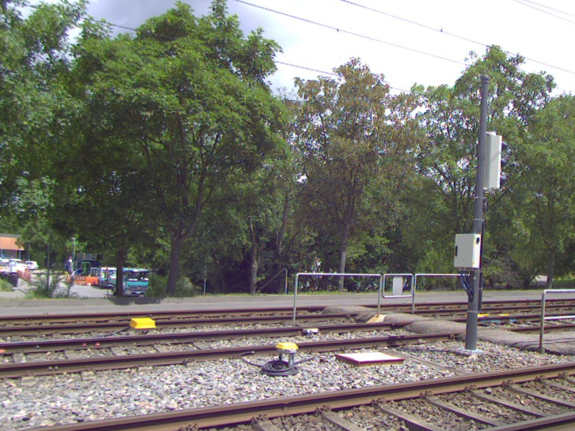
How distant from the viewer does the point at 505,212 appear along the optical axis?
82.2 feet

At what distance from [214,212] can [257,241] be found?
15.0 metres

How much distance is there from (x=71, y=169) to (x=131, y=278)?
32.8 meters

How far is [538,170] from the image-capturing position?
24.9m

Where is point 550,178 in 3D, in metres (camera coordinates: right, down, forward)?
(14.12, -1.87, 29.25)

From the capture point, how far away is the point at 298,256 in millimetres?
44536

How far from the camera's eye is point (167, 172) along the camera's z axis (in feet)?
55.9

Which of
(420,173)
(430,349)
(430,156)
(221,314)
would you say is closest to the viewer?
(430,349)

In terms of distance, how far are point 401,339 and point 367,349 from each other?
1722 mm

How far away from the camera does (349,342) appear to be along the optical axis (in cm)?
865

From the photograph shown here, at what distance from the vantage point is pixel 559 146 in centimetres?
2445

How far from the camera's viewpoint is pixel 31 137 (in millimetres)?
14387

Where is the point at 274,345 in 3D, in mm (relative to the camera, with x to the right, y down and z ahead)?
(-198, 1838, 7897)

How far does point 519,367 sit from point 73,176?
1635 cm

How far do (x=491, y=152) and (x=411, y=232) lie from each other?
53.4 ft

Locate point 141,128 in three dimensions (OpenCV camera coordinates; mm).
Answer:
(-4549, -2581, 17427)

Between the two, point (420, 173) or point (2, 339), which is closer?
point (2, 339)

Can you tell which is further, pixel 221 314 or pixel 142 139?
pixel 142 139

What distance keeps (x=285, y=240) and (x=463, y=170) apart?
19.8 metres

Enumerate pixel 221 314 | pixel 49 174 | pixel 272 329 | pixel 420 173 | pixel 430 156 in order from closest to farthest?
pixel 272 329 < pixel 221 314 < pixel 49 174 < pixel 430 156 < pixel 420 173

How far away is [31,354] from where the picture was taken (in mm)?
7485

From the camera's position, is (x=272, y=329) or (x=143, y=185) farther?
(x=143, y=185)

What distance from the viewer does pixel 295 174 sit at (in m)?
20.6
